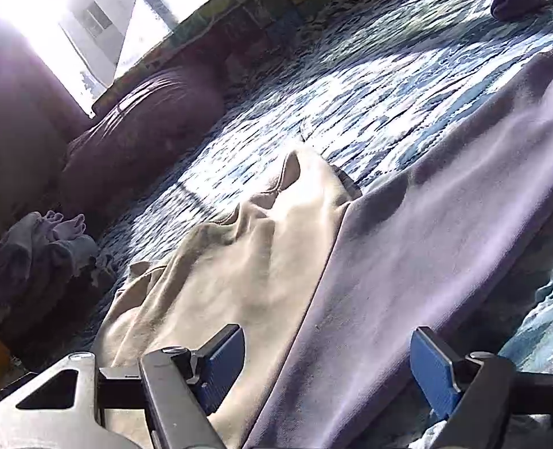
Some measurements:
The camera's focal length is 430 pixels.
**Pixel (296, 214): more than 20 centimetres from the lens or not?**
Yes

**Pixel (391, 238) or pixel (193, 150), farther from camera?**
Pixel (193, 150)

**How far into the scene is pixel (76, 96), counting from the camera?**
Around 187.1 centimetres

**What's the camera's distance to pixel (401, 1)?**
Around 106.8 centimetres

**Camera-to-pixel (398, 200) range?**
Around 26.5 centimetres

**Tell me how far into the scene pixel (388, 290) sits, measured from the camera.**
Around 21.6 centimetres

